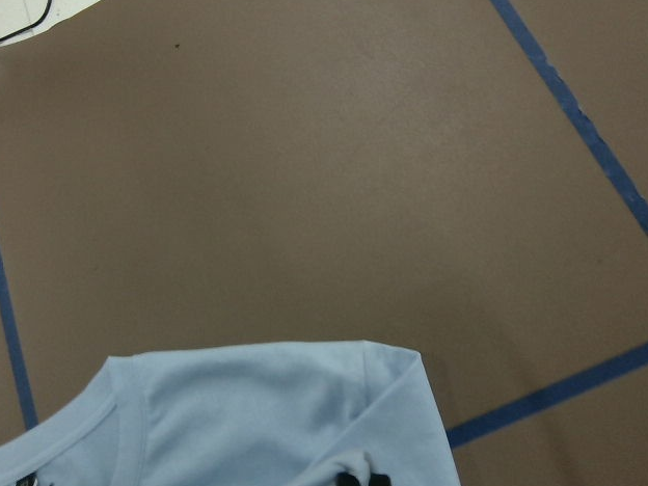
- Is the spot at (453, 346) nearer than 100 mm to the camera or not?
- no
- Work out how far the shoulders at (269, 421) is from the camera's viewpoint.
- 275 mm
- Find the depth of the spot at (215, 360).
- 292 mm
